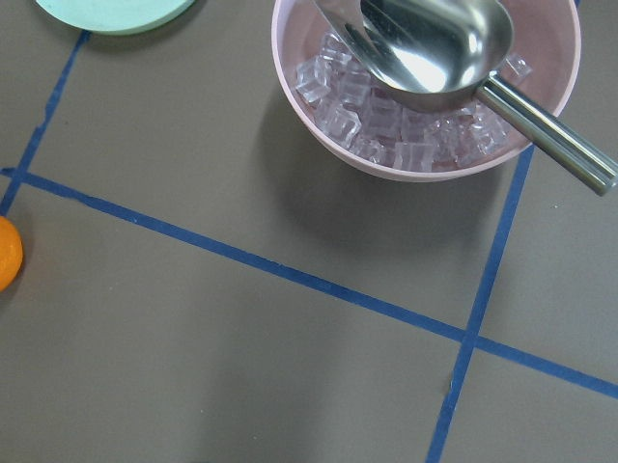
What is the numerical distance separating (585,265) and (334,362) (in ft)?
0.704

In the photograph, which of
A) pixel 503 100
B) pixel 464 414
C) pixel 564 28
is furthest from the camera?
pixel 464 414

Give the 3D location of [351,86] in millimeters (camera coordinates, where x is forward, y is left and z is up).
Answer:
(341, -32, 110)

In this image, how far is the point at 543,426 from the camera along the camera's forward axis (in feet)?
1.112

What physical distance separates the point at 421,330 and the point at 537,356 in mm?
91

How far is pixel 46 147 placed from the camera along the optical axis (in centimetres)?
38.8

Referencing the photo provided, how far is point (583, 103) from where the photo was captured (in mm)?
377

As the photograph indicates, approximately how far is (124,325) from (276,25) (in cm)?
25.8

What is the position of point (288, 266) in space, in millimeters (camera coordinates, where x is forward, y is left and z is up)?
(364, 18, -30)

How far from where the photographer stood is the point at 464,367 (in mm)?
347

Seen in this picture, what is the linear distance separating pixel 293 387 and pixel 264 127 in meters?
0.216

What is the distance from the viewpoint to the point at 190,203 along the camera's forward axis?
0.376 metres

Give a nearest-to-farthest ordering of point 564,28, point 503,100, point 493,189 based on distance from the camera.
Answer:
1. point 503,100
2. point 564,28
3. point 493,189

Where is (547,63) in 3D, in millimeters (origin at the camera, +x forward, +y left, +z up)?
(314, -168, 118)

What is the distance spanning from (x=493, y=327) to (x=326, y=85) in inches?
9.01

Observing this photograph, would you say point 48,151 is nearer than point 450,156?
No

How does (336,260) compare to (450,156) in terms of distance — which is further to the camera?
(336,260)

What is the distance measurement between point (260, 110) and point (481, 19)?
0.185 m

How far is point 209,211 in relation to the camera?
1.227ft

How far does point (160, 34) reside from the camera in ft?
1.315

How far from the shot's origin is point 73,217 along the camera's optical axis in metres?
0.377

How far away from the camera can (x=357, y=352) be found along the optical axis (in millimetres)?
352
